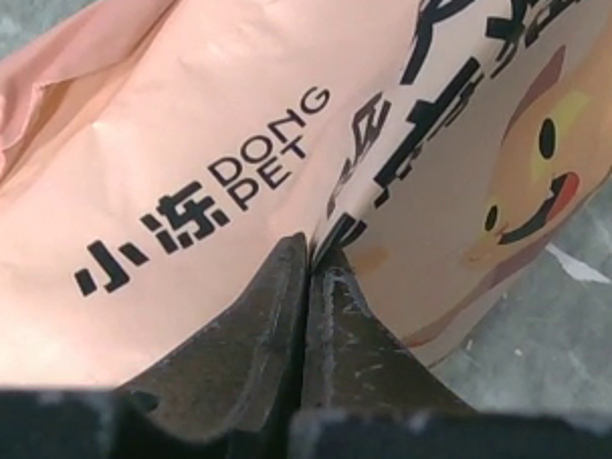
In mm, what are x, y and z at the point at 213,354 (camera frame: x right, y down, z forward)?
(-11, 14, 93)

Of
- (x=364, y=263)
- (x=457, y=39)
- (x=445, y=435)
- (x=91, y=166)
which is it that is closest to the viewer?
(x=445, y=435)

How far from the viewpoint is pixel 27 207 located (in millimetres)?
174

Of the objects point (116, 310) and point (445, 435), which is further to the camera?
point (116, 310)

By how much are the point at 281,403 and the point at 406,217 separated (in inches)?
3.11

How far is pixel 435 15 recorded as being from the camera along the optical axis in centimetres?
13.0

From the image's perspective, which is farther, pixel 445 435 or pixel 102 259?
pixel 102 259

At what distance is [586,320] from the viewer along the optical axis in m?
0.29

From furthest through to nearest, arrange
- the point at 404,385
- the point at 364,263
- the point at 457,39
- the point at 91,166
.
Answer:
the point at 91,166 → the point at 364,263 → the point at 457,39 → the point at 404,385

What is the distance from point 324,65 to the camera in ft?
0.58

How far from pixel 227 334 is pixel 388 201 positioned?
0.05 m

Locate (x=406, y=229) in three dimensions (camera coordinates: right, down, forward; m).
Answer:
(0.021, 0.000, 0.160)

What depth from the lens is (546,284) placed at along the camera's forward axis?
294mm

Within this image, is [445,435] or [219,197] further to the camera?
[219,197]

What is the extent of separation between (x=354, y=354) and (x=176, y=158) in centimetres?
9.3

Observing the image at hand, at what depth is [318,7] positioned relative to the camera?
18.3cm

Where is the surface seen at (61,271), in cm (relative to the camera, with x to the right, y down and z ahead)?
(-5.0, 0.9, 16.7)

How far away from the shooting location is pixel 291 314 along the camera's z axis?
0.11 metres

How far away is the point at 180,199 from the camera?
171 mm

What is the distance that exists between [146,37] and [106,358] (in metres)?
0.08

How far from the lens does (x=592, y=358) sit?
0.944ft

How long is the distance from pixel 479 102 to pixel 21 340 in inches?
4.08
